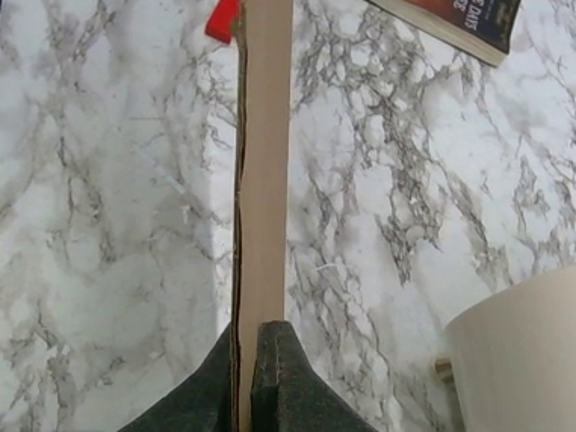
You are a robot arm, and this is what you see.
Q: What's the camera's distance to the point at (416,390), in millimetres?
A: 512
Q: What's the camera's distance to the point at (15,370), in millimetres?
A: 443
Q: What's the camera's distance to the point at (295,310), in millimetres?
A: 516
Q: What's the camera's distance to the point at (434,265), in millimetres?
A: 568
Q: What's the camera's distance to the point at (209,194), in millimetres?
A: 543
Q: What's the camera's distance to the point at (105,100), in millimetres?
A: 557
